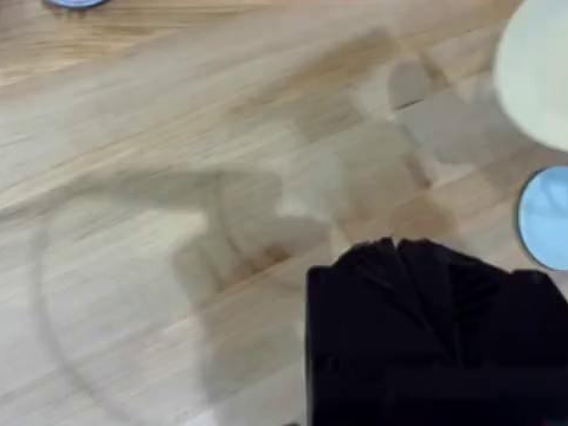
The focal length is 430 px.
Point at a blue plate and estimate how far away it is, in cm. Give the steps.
Location: (562, 218)
Edge pixels: (561, 166), (561, 270)
Apparent size = 270 − 166 = 104 px
True size ≈ 11.5 cm
Depth = focal length × true size ÷ apparent size = 430 × 11.5 ÷ 104 = 47.5 cm
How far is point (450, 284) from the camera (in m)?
0.162
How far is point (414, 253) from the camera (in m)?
0.177
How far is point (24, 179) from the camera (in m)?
0.354
